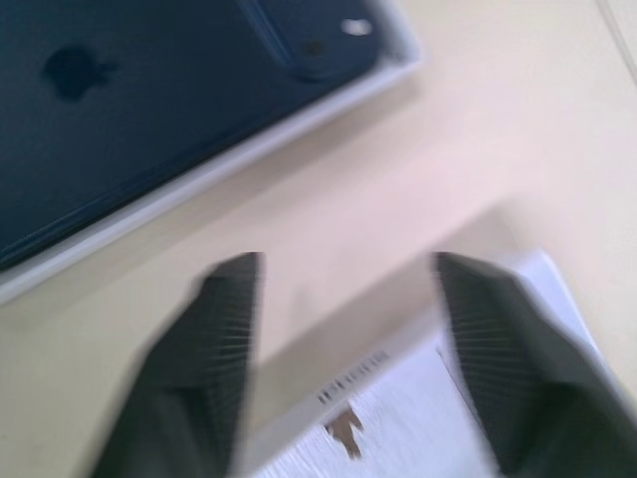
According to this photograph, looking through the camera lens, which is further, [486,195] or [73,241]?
[486,195]

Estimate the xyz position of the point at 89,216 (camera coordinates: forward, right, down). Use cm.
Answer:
(12.2, -7.0, -0.7)

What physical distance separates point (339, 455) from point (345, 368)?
30 millimetres

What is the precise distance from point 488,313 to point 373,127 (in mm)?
105

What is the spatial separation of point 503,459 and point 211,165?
115 millimetres

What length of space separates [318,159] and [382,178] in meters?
0.029

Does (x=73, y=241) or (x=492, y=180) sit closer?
(x=73, y=241)

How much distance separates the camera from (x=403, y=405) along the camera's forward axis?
0.149 meters

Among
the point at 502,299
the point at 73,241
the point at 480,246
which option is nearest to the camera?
the point at 502,299

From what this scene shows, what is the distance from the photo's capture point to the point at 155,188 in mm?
129

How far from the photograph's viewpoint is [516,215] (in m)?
0.178

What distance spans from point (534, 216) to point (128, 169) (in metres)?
0.171

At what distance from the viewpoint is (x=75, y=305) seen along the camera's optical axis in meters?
0.131

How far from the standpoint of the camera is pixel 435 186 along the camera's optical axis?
16.9 centimetres

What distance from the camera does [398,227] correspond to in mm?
164

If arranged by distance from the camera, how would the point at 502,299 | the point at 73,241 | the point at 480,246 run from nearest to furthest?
the point at 502,299 → the point at 73,241 → the point at 480,246

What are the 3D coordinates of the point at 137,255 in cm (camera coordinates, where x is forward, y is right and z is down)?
(13.5, -6.0, 0.6)

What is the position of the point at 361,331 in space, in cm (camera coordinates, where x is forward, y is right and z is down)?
(15.5, 1.9, 3.6)

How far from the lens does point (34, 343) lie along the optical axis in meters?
0.128

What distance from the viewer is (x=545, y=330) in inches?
2.65

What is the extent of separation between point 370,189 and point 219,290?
0.098 m

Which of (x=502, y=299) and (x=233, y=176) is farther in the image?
(x=233, y=176)

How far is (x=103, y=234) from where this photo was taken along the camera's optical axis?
0.411 ft
